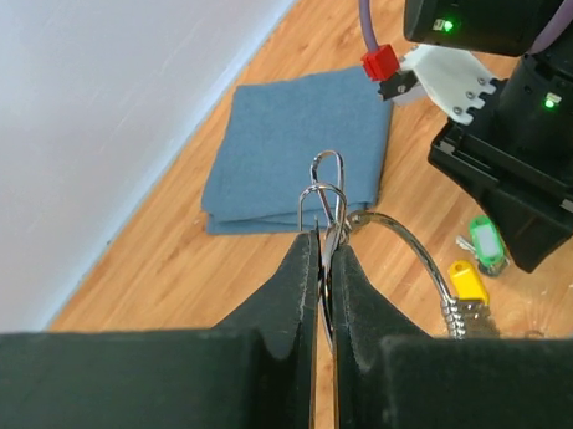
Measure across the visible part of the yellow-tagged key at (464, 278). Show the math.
Actual span ≈ 3.6 cm
Opposite edges: (456, 261), (474, 298)
Apparent span = √((474 − 456)² + (298 − 261)²) = 41 px
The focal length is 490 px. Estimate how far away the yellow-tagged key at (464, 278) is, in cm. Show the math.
Distance from the camera = focal length × actual span ÷ apparent span = 490 × 3.6 ÷ 41 = 43.0 cm
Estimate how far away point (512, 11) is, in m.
0.22
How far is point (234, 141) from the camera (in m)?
0.65
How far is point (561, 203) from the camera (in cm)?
29.6
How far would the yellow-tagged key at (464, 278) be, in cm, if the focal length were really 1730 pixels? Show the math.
Distance from the camera = focal length × actual span ÷ apparent span = 1730 × 3.6 ÷ 41 = 151.9 cm
